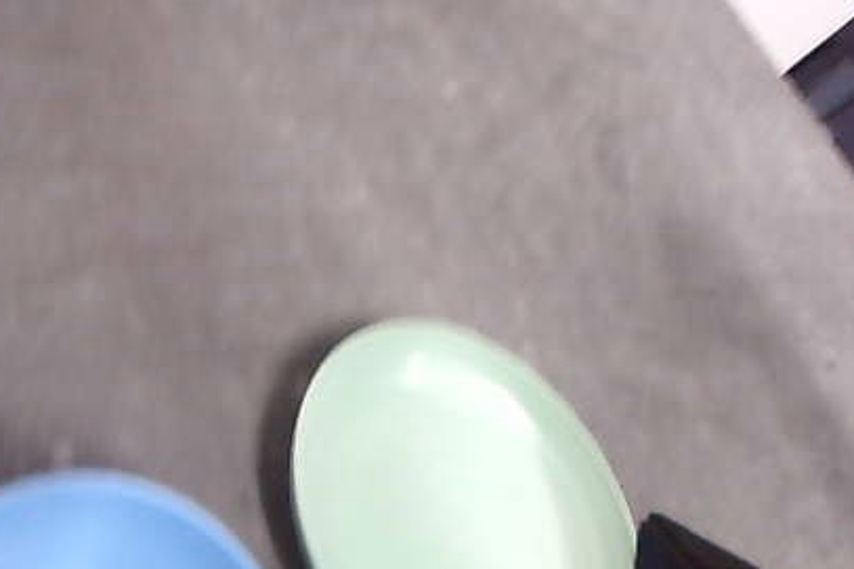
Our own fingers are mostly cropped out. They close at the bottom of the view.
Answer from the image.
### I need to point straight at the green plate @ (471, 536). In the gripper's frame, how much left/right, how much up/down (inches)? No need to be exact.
It's 3 inches right and 7 inches down in the gripper's frame.

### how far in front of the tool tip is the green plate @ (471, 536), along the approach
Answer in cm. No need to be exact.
Close to 28 centimeters.

